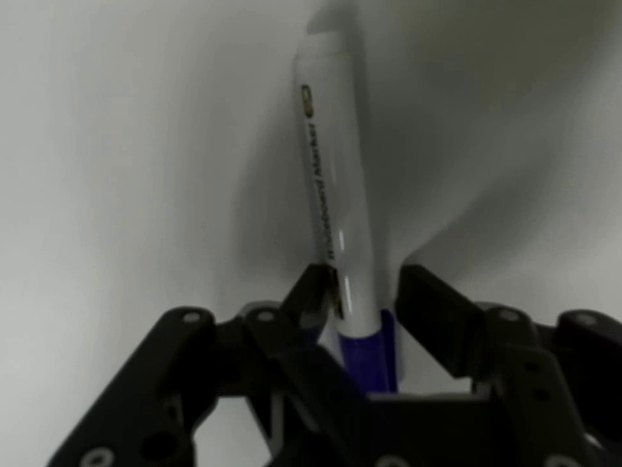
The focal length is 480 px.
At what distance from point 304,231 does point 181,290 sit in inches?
1.87

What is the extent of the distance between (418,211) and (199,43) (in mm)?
87

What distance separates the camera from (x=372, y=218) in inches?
6.34

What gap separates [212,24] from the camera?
13.3cm

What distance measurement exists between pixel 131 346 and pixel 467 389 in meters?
0.13

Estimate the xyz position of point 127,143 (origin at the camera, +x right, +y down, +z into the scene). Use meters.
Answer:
(-0.056, -0.027, 0.142)

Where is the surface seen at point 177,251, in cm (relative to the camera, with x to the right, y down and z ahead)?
(-4.5, 0.6, 15.7)

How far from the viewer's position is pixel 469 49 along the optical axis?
0.14 m

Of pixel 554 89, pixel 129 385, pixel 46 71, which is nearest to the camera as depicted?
pixel 129 385

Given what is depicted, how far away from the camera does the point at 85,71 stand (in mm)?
133

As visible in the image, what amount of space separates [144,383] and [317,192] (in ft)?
0.25

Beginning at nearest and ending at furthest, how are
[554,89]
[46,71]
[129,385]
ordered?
[129,385] → [46,71] → [554,89]

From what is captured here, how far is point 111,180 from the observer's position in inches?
5.72

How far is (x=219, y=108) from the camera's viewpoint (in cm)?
14.2

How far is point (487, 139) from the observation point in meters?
0.16

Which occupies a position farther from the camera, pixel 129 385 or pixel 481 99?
pixel 481 99

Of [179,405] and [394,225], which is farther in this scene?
[394,225]

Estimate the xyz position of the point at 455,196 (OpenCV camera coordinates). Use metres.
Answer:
(0.048, -0.012, 0.162)

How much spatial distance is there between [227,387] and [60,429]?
10.4 cm

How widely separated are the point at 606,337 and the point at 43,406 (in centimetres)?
18.5

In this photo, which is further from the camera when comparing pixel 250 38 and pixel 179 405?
pixel 250 38

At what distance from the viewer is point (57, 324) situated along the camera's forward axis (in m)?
0.16

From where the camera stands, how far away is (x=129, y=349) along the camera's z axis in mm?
168
